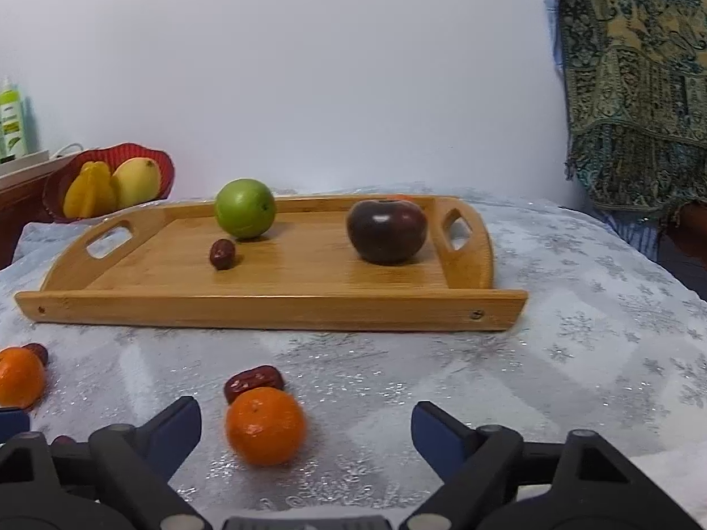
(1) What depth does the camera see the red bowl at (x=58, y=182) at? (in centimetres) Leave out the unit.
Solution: 59
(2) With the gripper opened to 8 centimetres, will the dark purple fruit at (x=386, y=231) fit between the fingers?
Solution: yes
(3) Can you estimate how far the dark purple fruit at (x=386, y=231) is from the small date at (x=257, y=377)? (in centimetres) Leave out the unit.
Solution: 16
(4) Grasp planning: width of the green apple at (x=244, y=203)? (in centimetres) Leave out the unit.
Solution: 6
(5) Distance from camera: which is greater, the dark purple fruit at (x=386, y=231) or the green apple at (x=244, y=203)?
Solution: green apple
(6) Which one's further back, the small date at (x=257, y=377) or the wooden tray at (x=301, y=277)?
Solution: wooden tray
